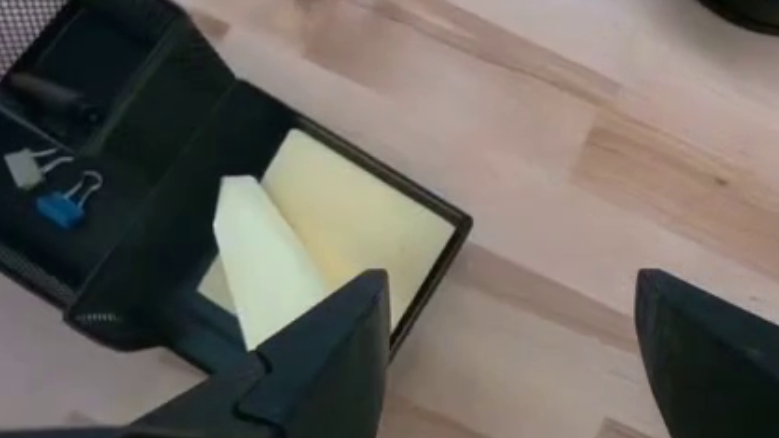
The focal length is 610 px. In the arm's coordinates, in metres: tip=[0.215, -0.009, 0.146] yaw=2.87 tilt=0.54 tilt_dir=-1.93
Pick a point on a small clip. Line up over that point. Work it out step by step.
Small clip: pixel (60, 205)
Going straight down, the gripper lands at: (473, 297)
Offset right in the picture ≈ -0.174 m
Offset up in the picture ≈ 0.037 m
Picture right, in the arm's axes = (cos(yaw), sin(yaw)) = (cos(2.87), sin(2.87)) = (-0.963, 0.268)
Picture up, in the arm's axes = (-sin(yaw), cos(yaw)) = (-0.268, -0.963)
Move = offset right · picture right + offset up · picture up = -0.174 · (-0.963, 0.268) + 0.037 · (-0.268, -0.963) = (0.158, -0.082) m
Target = tip + move = (0.215, -0.009) + (0.158, -0.082) = (0.373, -0.091) m
Length of the move = √(0.158² + (-0.082)²) = 0.178 m
Already lined up (within 0.02 m)? 0.178 ≥ 0.02, so no
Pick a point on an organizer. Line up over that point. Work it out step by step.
Organizer: pixel (8, 4)
Going straight down, the gripper lands at: (473, 297)
Offset right in the picture ≈ -0.212 m
Offset up in the picture ≈ 0.129 m
Picture right, in the arm's axes = (cos(yaw), sin(yaw)) = (cos(2.87), sin(2.87)) = (-0.963, 0.268)
Picture up, in the arm's axes = (-sin(yaw), cos(yaw)) = (-0.268, -0.963)
Move = offset right · picture right + offset up · picture up = -0.212 · (-0.963, 0.268) + 0.129 · (-0.268, -0.963) = (0.170, -0.181) m
Target = tip + move = (0.215, -0.009) + (0.170, -0.181) = (0.385, -0.190) m
Length of the move = √(0.170² + (-0.181)²) = 0.248 m
Already lined up (within 0.02 m)? 0.248 ≥ 0.02, so no
